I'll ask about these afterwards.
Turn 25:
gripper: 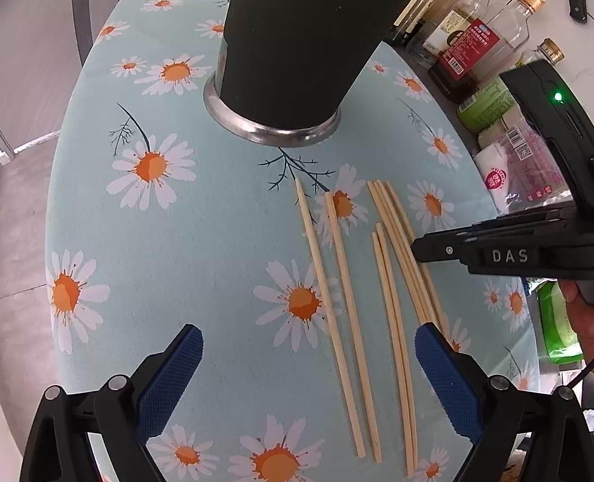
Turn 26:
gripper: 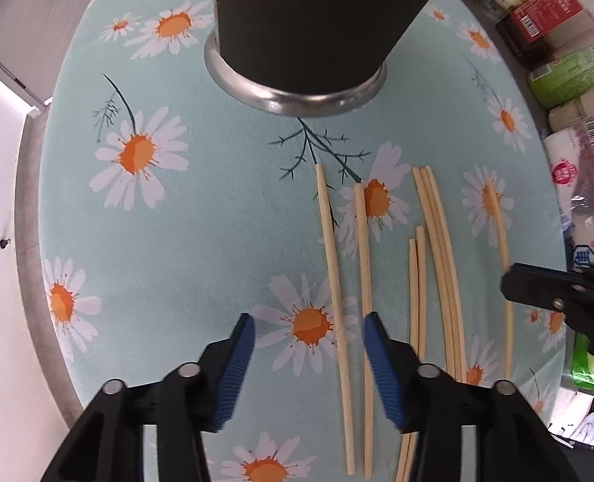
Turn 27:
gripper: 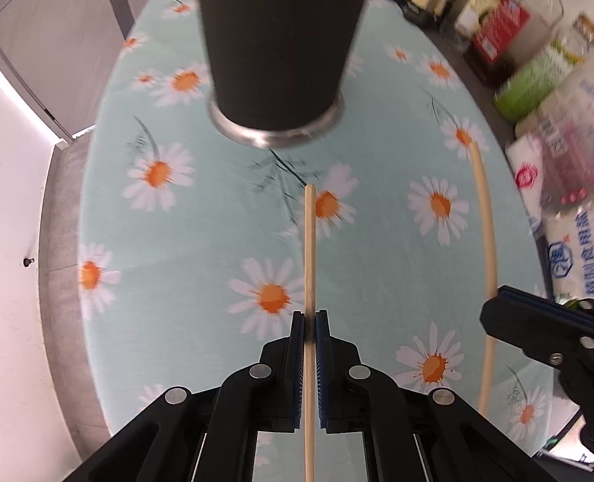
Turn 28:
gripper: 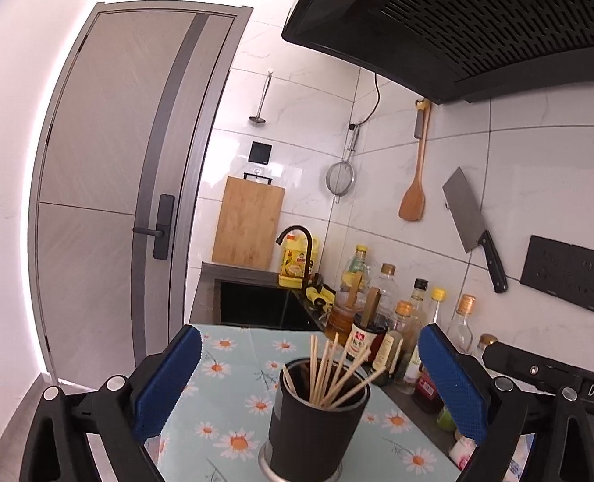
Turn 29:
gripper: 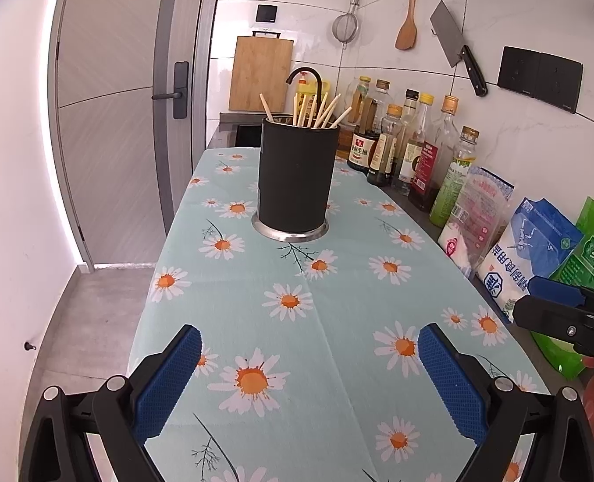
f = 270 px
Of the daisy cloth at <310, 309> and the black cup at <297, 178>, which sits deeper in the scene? The black cup
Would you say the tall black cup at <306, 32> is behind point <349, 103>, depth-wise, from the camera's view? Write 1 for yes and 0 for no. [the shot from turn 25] 0
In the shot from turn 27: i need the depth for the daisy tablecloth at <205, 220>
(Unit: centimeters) 18.3 cm
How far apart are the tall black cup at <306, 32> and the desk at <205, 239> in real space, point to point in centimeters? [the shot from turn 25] 13.1 cm
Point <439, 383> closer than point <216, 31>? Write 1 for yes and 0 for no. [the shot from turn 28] 1
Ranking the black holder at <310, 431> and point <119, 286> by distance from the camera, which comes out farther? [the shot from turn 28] Point <119, 286>
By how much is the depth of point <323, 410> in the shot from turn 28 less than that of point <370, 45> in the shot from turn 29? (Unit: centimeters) 55.7 cm
